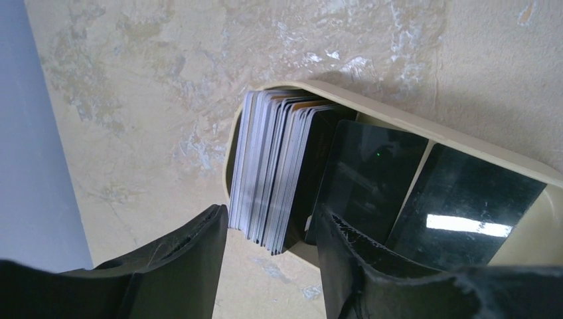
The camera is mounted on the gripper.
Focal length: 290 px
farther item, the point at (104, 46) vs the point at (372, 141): point at (104, 46)
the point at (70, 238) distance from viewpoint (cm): 40.3
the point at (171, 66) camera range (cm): 23.4
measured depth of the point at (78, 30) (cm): 27.2
